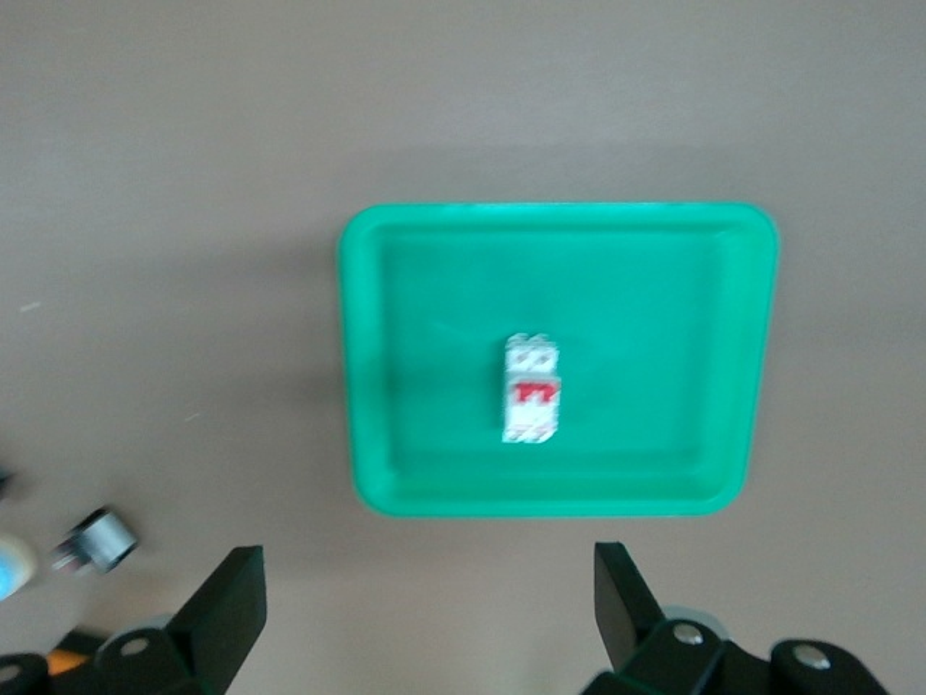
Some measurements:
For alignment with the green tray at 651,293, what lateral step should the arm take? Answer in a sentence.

Seen from the wrist camera, the green tray at 651,293 is offset from the fingertips by 17 centimetres to the right.

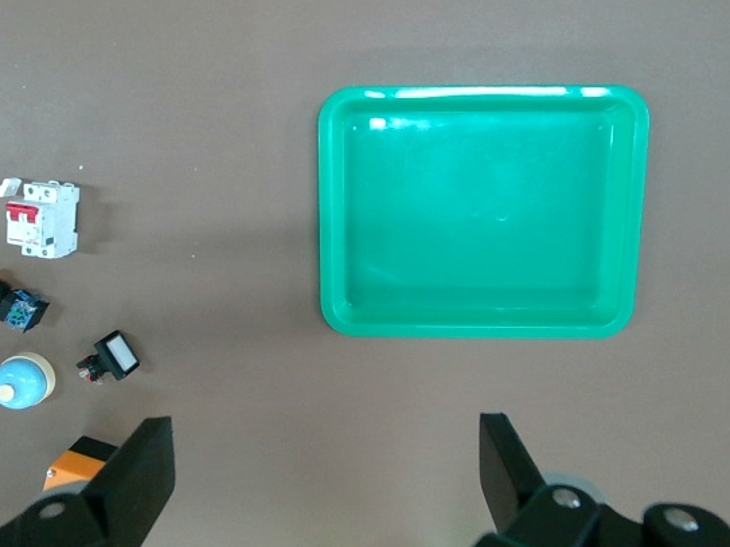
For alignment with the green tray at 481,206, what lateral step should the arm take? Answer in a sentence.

Seen from the wrist camera, the green tray at 481,206 is offset from the fingertips by 15 centimetres to the right.

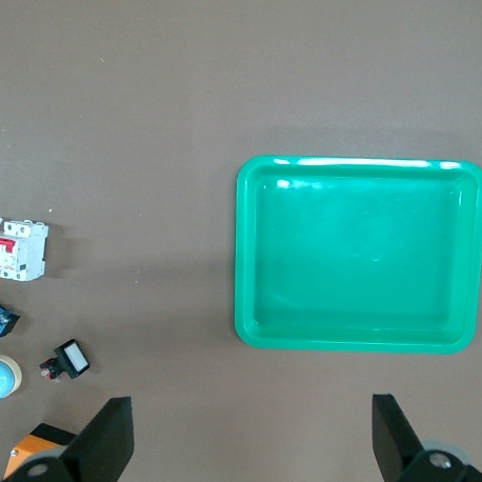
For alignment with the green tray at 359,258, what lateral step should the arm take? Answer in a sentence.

Seen from the wrist camera, the green tray at 359,258 is offset from the fingertips by 13 centimetres to the right.

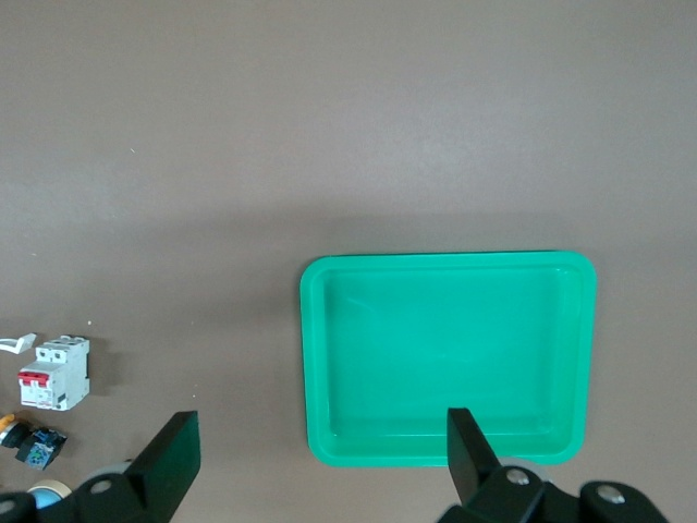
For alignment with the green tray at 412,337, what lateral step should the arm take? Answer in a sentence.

Seen from the wrist camera, the green tray at 412,337 is offset from the fingertips by 9 centimetres to the right.

